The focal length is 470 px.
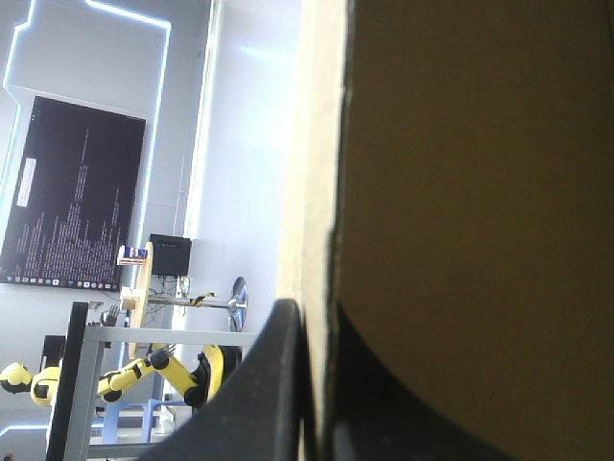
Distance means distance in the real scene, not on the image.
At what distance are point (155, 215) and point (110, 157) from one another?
0.635 metres

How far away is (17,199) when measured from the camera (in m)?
3.888

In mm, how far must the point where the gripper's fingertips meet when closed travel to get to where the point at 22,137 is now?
4533

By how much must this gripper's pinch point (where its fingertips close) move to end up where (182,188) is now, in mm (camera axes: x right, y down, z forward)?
(-1092, -196, 4180)

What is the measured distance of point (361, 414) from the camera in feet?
0.225

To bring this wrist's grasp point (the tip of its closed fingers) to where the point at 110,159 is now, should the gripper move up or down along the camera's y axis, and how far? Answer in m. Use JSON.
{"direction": "up", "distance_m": 0.440}

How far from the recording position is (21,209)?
3.884 metres

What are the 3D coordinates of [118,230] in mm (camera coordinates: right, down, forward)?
(-1583, 207, 4090)

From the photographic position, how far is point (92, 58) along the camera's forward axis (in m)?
4.223

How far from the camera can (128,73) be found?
169.34 inches

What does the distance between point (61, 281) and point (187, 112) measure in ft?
5.922

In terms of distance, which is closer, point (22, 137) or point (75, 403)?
point (75, 403)

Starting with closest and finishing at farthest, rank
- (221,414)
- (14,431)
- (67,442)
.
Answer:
(221,414)
(67,442)
(14,431)

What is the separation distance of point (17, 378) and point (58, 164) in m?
1.749

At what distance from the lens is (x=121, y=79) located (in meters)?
4.277

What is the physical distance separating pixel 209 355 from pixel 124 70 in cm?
279.6

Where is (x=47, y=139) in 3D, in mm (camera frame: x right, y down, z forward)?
(-2146, -564, 4023)

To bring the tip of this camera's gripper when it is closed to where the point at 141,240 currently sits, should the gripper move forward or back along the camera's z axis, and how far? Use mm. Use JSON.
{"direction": "forward", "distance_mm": 4007}

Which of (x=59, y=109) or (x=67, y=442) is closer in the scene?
(x=67, y=442)

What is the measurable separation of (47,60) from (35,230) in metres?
1.463

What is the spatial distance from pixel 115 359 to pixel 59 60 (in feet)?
8.453

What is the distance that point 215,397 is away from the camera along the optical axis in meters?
0.075

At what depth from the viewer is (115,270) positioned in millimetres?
4039

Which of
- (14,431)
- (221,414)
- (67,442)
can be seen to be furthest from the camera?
(14,431)

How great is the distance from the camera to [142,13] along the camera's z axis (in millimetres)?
4407

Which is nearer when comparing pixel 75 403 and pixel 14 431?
pixel 75 403

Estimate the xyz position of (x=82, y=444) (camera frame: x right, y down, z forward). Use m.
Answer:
(-0.620, 0.666, 1.345)
